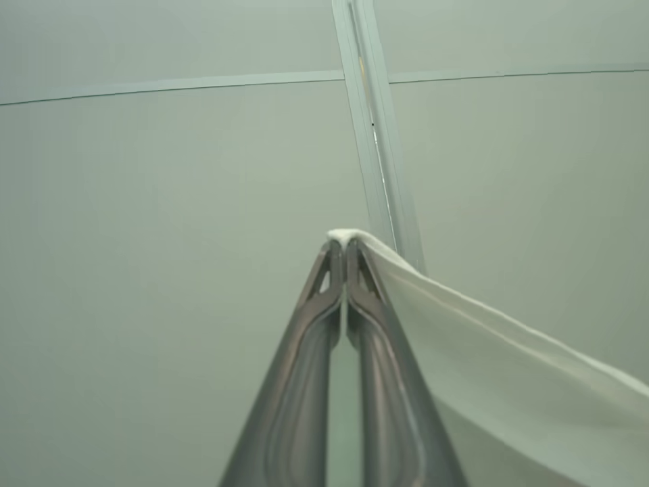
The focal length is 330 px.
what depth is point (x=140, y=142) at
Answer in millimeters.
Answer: It's about 467 mm away.
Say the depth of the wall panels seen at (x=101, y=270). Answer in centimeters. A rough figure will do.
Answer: 44 cm.
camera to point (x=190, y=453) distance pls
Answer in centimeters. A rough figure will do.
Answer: 41 cm from the camera.
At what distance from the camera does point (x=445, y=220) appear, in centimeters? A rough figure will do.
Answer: About 50 cm from the camera.
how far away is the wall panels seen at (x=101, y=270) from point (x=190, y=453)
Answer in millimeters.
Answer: approx 261 mm
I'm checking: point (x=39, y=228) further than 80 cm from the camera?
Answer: No.
